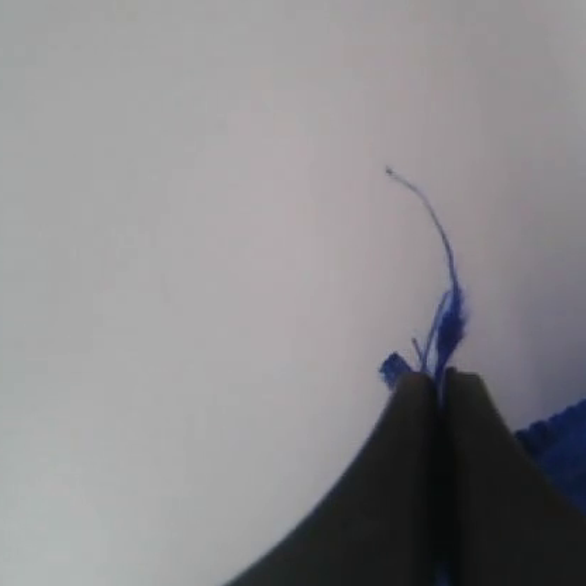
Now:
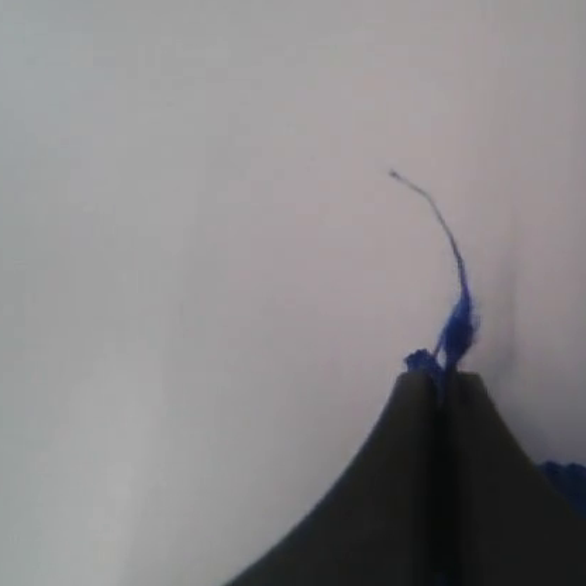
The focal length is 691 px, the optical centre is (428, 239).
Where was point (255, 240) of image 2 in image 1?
[79, 220]
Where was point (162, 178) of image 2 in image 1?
[22, 204]
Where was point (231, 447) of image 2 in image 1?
[97, 308]
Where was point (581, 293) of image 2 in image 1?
[241, 201]
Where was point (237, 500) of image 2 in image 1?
[107, 327]
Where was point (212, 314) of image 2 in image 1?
[69, 258]
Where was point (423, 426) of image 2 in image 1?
on the gripper
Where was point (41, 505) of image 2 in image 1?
[19, 354]
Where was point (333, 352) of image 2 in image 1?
[132, 258]
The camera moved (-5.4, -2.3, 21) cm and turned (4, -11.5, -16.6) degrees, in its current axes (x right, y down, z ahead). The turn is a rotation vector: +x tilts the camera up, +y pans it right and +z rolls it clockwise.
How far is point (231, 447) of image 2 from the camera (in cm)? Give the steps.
Match in image 1: (97, 308)
Lens distortion: small
With the camera's turn undone = (97, 308) rotated by (-4, 11.5, 16.6) degrees = (240, 278)
Disparity in y = 278 - 447 = -169 px
Pixels from centre = 278 - 239 = 39 px
Depth = (focal length · move down - pixels from centre · move ahead) / disparity = (691 · (-2.3) - 39 · 21) / (-169) = (-1589.3 - 819) / (-169) = -2408.3 / (-169) = 14.3 cm
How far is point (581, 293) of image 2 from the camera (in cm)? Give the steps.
Match in image 1: (241, 201)
Lens distortion: small
With the camera's turn undone = (241, 201) rotated by (-4, 11.5, 16.6) degrees = (394, 219)
Disparity in x = 394 - 581 = -187 px
Pixels from centre = 394 - 428 = -34 px
Depth = (focal length · move right - pixels from centre · move ahead) / disparity = (691 · (-5.4) - (-34) · 21) / (-187) = (-3731.4 - (-714)) / (-187) = -3017.4 / (-187) = 16.1 cm
